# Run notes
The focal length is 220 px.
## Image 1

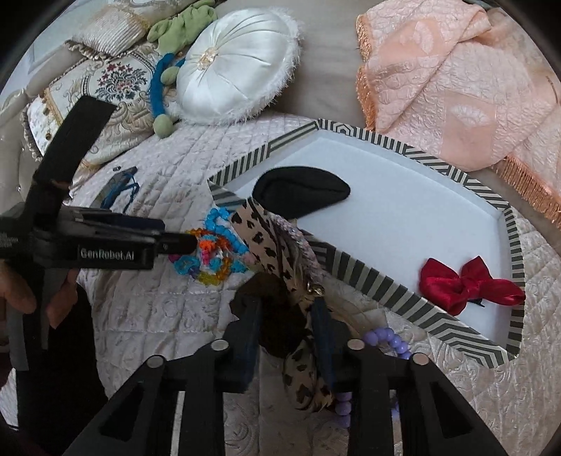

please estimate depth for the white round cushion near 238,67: Approximately 32.8 centimeters.
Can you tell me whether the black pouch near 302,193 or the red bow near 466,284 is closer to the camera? It's the red bow.
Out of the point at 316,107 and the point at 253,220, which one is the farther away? The point at 316,107 is the farther one.
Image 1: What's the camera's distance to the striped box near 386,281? 12.6 centimeters from the camera.
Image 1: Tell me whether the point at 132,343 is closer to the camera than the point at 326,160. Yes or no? yes
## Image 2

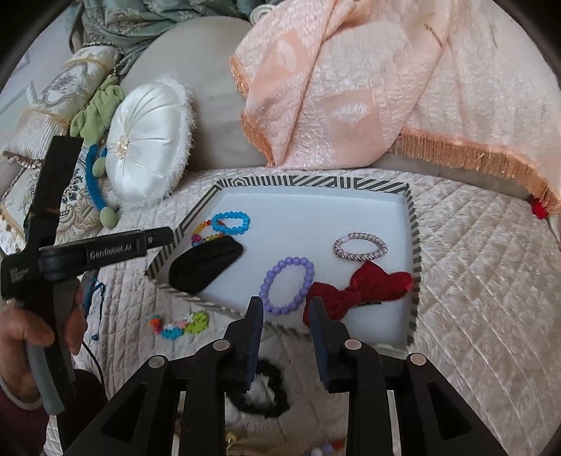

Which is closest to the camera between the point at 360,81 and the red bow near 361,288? the red bow near 361,288
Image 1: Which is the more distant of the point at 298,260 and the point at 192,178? The point at 192,178 is further away.
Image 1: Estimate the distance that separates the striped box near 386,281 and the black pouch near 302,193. I'd say 11.1 centimeters.
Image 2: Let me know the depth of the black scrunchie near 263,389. I'd estimate 17.0 centimeters.
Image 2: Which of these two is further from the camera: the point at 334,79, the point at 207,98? It's the point at 207,98.
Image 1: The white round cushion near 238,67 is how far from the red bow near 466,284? Straight line: 51.8 centimeters.
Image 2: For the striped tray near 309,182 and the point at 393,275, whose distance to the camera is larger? That would be the striped tray near 309,182.
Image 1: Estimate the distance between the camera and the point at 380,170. It's about 25.9 centimeters away.
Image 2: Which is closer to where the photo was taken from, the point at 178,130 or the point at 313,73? Pretty sure it's the point at 313,73.
